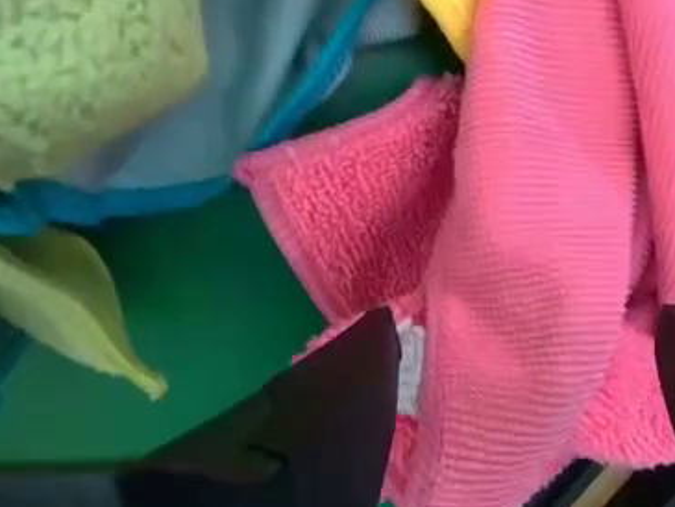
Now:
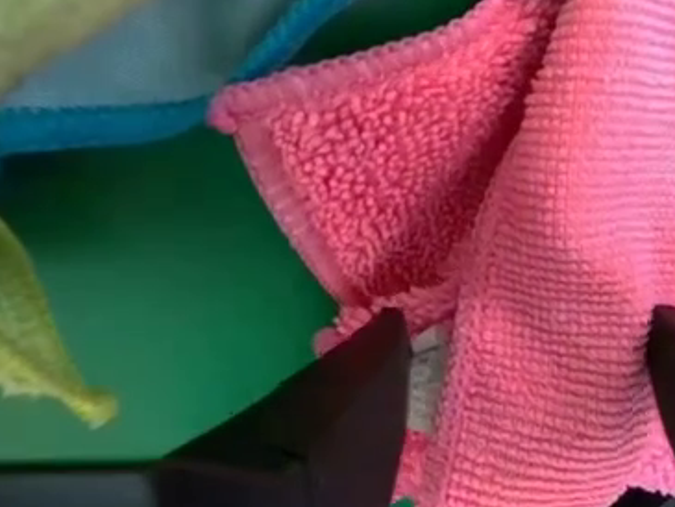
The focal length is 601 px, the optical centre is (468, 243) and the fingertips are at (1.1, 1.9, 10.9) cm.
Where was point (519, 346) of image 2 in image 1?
[479, 332]
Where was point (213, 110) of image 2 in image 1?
[235, 169]
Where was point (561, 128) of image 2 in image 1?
[481, 159]
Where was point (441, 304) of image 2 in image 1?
[412, 306]
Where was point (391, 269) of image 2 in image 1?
[366, 291]
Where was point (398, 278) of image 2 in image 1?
[372, 299]
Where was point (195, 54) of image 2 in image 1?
[221, 147]
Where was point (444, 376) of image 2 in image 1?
[424, 362]
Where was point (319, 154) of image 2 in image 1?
[305, 196]
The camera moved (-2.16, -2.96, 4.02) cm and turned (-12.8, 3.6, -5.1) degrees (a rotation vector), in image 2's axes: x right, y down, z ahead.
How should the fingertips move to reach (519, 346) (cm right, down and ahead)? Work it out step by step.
In image 1: (479, 332)
Lens distortion: small
Corrected for the turn = (479, 332) rotated by (12.8, -3.6, 5.1) degrees = (439, 196)
Shift in y = 196 − 346 = -150 px
Pixels from centre = 196 − 243 = -47 px
Depth = (focal length × move down − pixels from centre × move ahead) / shift = (601 × (-2.96) − (-47) × 4.02) / (-150) = (-1778.96 − (-188.94)) / (-150) = -1590.02 / (-150) = 10.6 cm
Right of the camera = (x − centre x) × depth / focal length = (519 − 468) × 10.6 / 601 = 0.9 cm
Down from the camera = (y − centre y) × depth / focal length = (346 − 243) × 10.6 / 601 = 1.8 cm
From the fingertips = (right, down, depth) − fingertips = (0.9, 1.8, 10.6) − (1.1, 1.9, 10.9) = (-0.2, -0.1, -0.3) cm
Would closing now pinch that exact spot? yes
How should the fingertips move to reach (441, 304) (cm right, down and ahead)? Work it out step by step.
In image 1: (412, 306)
Lens distortion: small
Corrected for the turn = (412, 306) rotated by (12.8, -3.6, 5.1) degrees = (374, 164)
Shift in y = 164 − 304 = -140 px
Pixels from centre = 164 − 243 = -79 px
Depth = (focal length × move down − pixels from centre × move ahead) / shift = (601 × (-2.96) − (-79) × 4.02) / (-140) = (-1778.96 − (-317.58)) / (-140) = -1461.38 / (-140) = 10.4 cm
Right of the camera = (x − centre x) × depth / focal length = (441 − 468) × 10.4 / 601 = -0.5 cm
Down from the camera = (y − centre y) × depth / focal length = (304 − 243) × 10.4 / 601 = 1.1 cm
From the fingertips = (right, down, depth) − fingertips = (-0.5, 1.1, 10.4) − (1.1, 1.9, 10.9) = (-1.6, -0.8, -0.5) cm
Would closing now pinch that exact spot? yes
